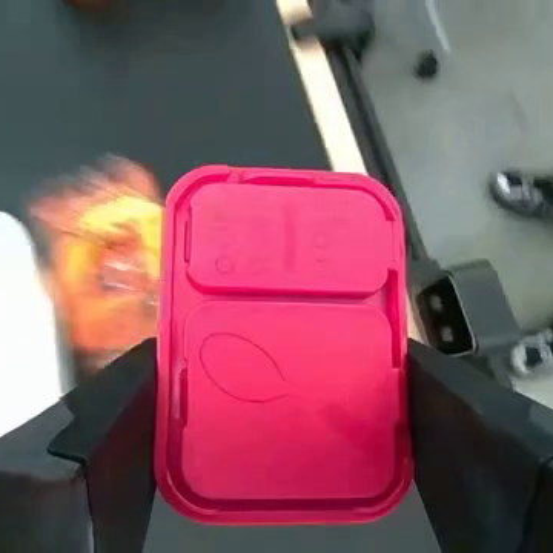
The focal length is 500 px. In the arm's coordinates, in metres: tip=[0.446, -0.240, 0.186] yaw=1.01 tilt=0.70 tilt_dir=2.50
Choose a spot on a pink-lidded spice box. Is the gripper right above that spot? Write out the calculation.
Pink-lidded spice box: pixel (281, 338)
Going straight down, the gripper lands at: (277, 368)
Error right in the picture ≈ -0.004 m
Error up in the picture ≈ 0.000 m
Picture right, in the arm's axes = (cos(yaw), sin(yaw)) = (cos(1.01), sin(1.01)) = (0.532, 0.847)
Picture up, in the arm's axes = (-sin(yaw), cos(yaw)) = (-0.847, 0.532)
Move = error right * picture right + error up * picture up = -0.004 * (0.532, 0.847) + 0.000 * (-0.847, 0.532) = (-0.002, -0.003) m
New position = tip + move = (0.446, -0.240) + (-0.002, -0.003) = (0.444, -0.243) m
Distance to move = sqrt((-0.002)^2 + (-0.003)^2) = 0.004 m
Lined up (within 0.02 m)? 0.004 < 0.02, so yes
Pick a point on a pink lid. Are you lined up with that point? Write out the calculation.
Pink lid: pixel (174, 415)
Going straight down, the gripper lands at: (277, 368)
Error right in the picture ≈ -0.021 m
Error up in the picture ≈ -0.012 m
Picture right, in the arm's axes = (cos(yaw), sin(yaw)) = (cos(1.01), sin(1.01)) = (0.532, 0.847)
Picture up, in the arm's axes = (-sin(yaw), cos(yaw)) = (-0.847, 0.532)
Move = error right * picture right + error up * picture up = -0.021 * (0.532, 0.847) + (-0.012) * (-0.847, 0.532) = (-0.001, -0.024) m
New position = tip + move = (0.446, -0.240) + (-0.001, -0.024) = (0.445, -0.264) m
Distance to move = sqrt((-0.001)^2 + (-0.024)^2) = 0.024 m
Lined up (within 0.02 m)? 0.024 >= 0.02, so no
